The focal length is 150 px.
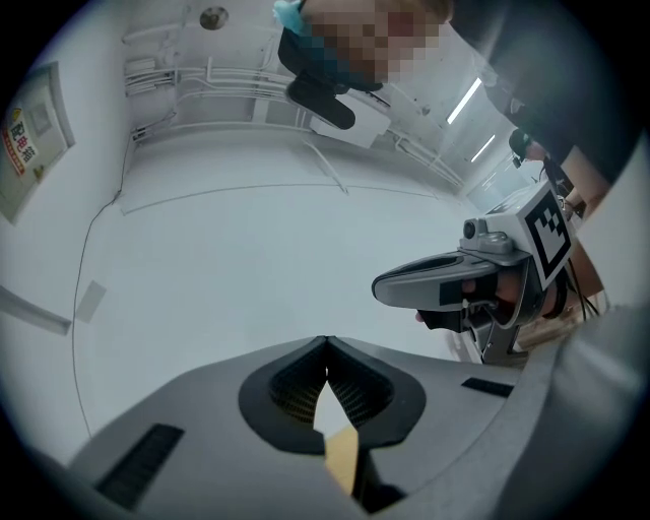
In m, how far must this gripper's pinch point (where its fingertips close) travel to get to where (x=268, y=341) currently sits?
0.560

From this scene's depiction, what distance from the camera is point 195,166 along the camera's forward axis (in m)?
0.846

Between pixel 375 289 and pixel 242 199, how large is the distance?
39.14 inches

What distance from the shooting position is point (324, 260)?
838 millimetres

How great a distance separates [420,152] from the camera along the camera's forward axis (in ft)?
7.131

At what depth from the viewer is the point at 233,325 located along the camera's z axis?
0.530 m

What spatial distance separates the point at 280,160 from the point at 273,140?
0.481m

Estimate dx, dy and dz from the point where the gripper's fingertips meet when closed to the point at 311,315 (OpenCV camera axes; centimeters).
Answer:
(-6.6, 19.3, 55.0)

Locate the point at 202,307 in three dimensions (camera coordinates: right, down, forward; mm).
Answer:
(-498, 193, 517)

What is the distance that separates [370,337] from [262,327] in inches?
19.72

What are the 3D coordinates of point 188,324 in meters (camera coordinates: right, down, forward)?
(-0.537, 0.255, 0.462)

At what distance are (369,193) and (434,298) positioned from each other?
1562 millimetres

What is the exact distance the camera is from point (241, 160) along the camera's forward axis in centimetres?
104.1

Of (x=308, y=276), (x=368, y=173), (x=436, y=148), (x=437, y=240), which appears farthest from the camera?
(x=436, y=148)

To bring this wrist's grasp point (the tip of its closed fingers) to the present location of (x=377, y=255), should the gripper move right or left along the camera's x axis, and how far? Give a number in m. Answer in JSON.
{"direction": "right", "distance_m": 0.352}

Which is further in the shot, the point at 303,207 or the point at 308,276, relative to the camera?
the point at 303,207

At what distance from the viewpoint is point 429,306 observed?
0.110 meters

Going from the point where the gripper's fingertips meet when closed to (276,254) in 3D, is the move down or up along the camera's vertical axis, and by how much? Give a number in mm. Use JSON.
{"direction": "up", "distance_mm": 82}

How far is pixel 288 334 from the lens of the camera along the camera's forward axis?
586 mm

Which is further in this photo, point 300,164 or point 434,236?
point 434,236

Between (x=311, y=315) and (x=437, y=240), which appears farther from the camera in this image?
(x=437, y=240)

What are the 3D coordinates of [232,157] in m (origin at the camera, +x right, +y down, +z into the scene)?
(-0.766, -0.851, 1.023)

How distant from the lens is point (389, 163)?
2448mm

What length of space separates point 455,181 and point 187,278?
251.11 inches

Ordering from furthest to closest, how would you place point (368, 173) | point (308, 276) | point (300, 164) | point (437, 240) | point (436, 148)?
1. point (436, 148)
2. point (368, 173)
3. point (437, 240)
4. point (300, 164)
5. point (308, 276)

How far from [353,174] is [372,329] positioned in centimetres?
158.0

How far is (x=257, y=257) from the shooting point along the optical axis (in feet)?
2.346
